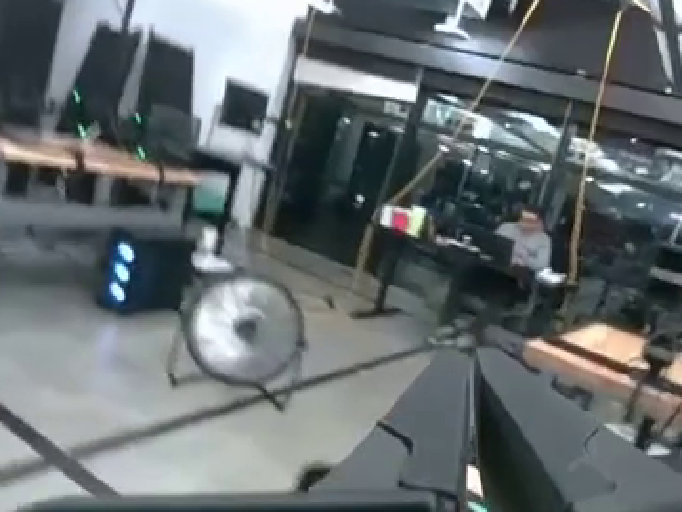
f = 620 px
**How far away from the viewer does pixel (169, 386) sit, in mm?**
approximately 3146 mm

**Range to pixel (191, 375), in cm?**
approximately 332.3 cm

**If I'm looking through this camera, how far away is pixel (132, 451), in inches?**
approximately 100.3 in

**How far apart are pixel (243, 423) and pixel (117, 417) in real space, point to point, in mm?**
approximately 551 mm

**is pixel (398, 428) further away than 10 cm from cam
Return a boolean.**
false

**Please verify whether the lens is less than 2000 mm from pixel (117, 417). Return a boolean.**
false

